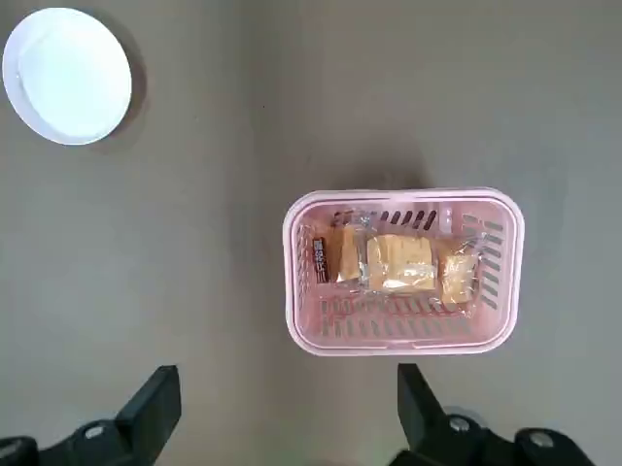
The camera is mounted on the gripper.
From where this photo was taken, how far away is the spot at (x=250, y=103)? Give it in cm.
54.6cm
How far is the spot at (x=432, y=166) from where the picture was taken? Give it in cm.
55.6cm
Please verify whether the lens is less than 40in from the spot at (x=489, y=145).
yes
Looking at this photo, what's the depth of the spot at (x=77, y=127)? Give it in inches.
21.9in
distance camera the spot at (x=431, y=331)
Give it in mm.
491mm
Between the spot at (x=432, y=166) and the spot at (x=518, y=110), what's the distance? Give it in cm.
14.3cm
